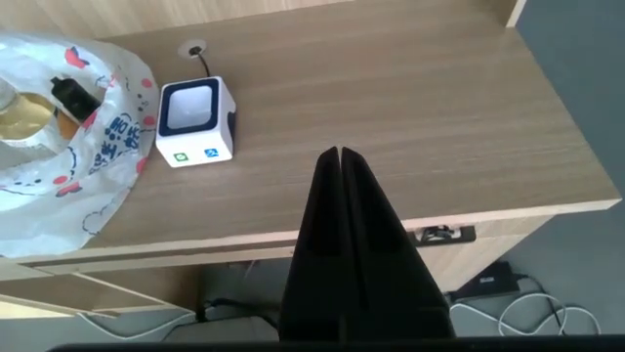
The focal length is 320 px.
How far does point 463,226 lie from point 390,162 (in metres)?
0.141

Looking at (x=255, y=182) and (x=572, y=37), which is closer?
(x=255, y=182)

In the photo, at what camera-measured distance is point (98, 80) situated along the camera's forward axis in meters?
0.422

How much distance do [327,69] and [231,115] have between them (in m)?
0.184

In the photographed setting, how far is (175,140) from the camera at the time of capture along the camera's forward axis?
1.417 feet

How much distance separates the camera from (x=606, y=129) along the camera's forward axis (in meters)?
1.233

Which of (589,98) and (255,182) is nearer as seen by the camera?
(255,182)

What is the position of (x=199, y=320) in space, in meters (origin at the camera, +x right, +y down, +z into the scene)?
(-0.371, 0.473, 1.030)

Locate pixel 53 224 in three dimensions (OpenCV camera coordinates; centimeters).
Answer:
(-32.3, 6.1, 38.9)

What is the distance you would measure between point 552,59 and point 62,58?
180.1 centimetres

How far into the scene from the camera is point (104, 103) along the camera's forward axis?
1.275 feet

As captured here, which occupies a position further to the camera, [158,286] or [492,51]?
[158,286]

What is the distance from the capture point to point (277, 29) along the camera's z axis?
622 millimetres

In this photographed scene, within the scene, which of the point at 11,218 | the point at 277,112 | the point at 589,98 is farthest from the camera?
the point at 589,98

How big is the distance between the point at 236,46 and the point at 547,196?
0.560m

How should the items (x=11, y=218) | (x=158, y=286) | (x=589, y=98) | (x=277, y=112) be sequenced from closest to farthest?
(x=11, y=218) → (x=277, y=112) → (x=158, y=286) → (x=589, y=98)

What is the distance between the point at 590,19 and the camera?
1.558 m

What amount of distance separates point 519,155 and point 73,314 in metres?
1.265

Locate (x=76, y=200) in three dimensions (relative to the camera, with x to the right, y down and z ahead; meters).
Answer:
(-0.306, 0.034, 0.406)

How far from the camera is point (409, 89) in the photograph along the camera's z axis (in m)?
0.504

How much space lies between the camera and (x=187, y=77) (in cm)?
57.9

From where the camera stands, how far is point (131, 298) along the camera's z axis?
3.252ft

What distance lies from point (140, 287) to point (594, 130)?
5.441 feet
